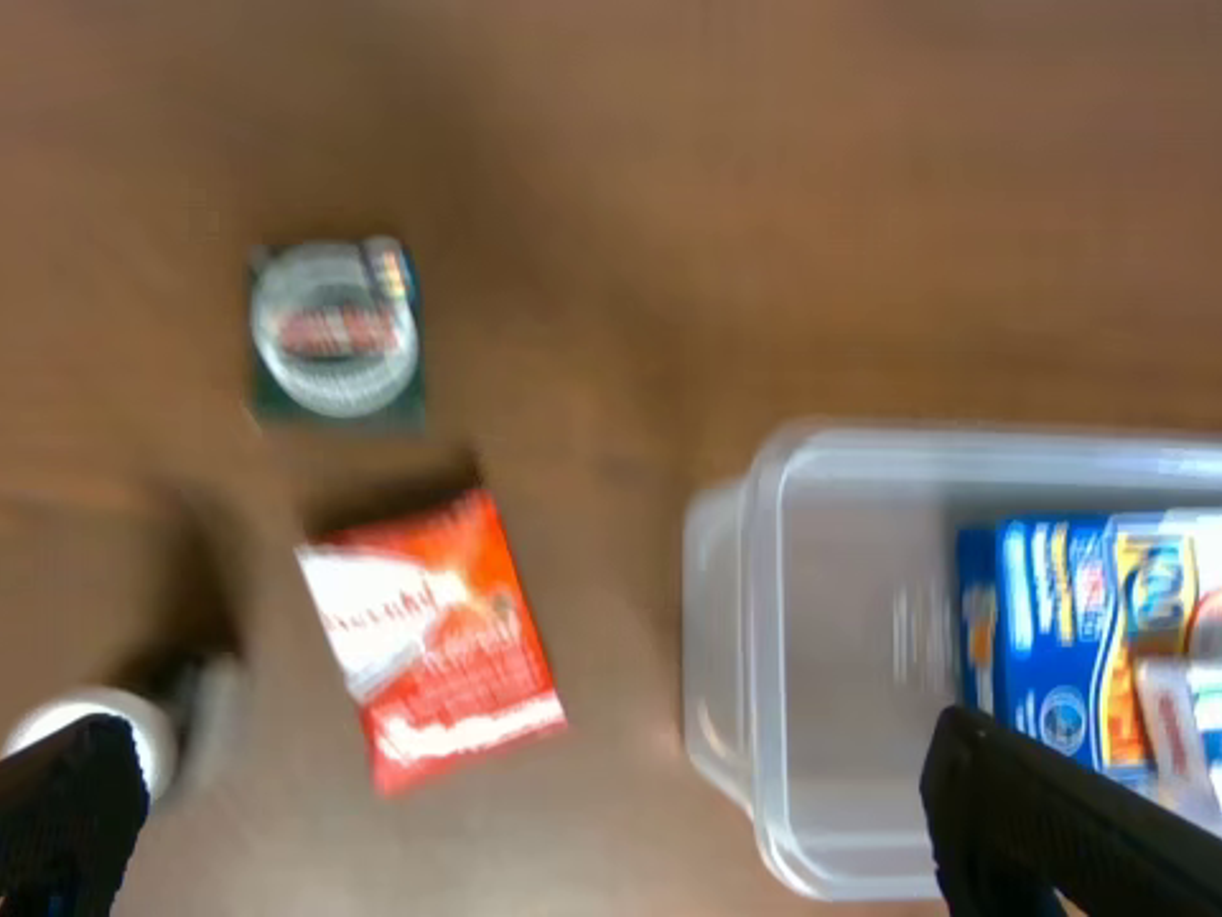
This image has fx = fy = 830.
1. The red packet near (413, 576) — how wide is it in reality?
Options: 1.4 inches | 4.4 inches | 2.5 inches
2.5 inches
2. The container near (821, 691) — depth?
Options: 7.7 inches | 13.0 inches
13.0 inches
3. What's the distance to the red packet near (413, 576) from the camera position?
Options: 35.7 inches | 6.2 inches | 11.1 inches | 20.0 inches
11.1 inches
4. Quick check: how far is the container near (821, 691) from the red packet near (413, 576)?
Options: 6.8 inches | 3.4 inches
6.8 inches
